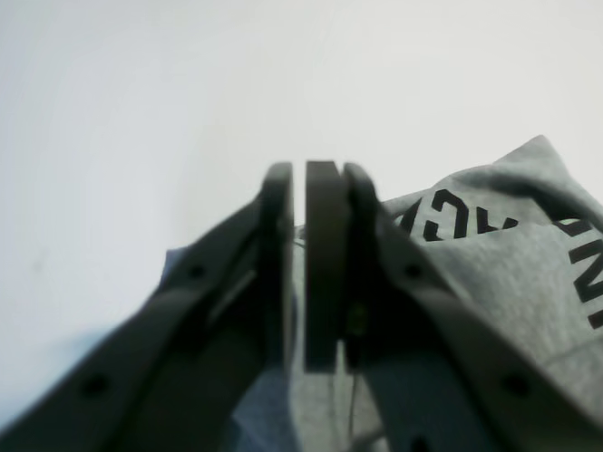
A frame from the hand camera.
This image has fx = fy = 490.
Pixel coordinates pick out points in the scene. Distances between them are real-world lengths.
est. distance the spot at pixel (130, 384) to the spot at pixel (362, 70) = 28.6 cm
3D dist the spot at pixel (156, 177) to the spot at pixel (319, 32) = 14.4 cm
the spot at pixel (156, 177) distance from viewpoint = 29.1 cm
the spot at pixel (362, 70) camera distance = 31.5 cm
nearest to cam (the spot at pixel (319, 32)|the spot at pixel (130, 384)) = The spot at pixel (130, 384)
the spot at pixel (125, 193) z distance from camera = 28.7 cm
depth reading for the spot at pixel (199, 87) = 31.3 cm
